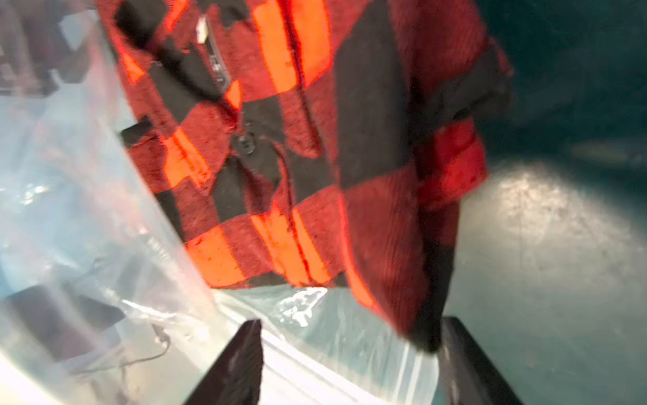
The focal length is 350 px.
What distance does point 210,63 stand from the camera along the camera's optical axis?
7.57 inches

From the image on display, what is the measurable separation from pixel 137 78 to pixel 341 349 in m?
0.216

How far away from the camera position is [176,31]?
0.675 ft

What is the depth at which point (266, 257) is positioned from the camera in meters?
0.229

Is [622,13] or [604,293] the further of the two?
[604,293]

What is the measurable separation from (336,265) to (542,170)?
0.326ft

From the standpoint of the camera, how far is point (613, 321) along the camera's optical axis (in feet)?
0.411

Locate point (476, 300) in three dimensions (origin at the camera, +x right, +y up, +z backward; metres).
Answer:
(0.068, -0.040, -0.158)

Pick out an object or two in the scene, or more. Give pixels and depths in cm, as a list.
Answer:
- red-and-black plaid shirt (302,96): 14.0 cm

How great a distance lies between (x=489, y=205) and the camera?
137 millimetres

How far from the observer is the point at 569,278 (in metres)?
0.128

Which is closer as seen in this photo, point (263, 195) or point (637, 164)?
point (637, 164)

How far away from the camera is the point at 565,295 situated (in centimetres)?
13.2

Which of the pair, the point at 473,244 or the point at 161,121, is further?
the point at 161,121

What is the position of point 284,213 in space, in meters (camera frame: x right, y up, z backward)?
(-0.020, -0.004, -0.190)

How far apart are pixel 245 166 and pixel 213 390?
5.53 inches

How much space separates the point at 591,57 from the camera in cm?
9.8

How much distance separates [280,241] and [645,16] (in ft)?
0.564
